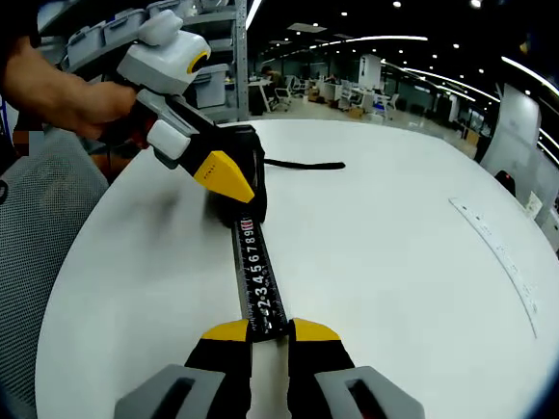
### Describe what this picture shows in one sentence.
Over a white table in an office-like room, a gripper with yellow-tipped fingers is at the end of a black measuring strip with white numbers, while a second, hand-held gripper is at the strip's other end.

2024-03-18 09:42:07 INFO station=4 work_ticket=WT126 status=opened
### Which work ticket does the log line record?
WT126

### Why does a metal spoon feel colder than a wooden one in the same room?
Metal conducts heat away from your hand faster than wood does.

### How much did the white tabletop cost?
Can't tell from the photo.

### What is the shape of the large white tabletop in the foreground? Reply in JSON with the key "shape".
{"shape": "round"}

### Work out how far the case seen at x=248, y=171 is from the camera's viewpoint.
0.182 m.

